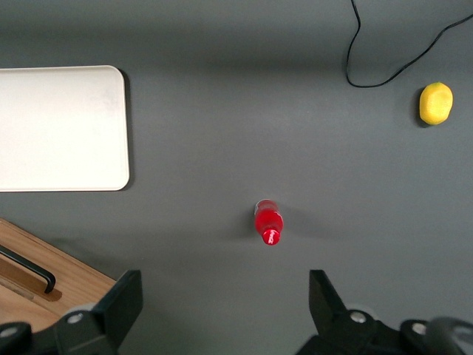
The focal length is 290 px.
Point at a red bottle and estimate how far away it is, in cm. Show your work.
Pixel: (267, 222)
Opposite edges: (254, 222), (283, 222)
Size in pixels = 283 - 254 = 29 px
Actual size ~ 5.1 cm
Depth = focal length * actual size / size in pixels = 290 * 5.1 / 29 = 51.0 cm
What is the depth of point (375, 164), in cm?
60.6
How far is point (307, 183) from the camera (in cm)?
61.7
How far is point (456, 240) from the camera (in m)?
0.618
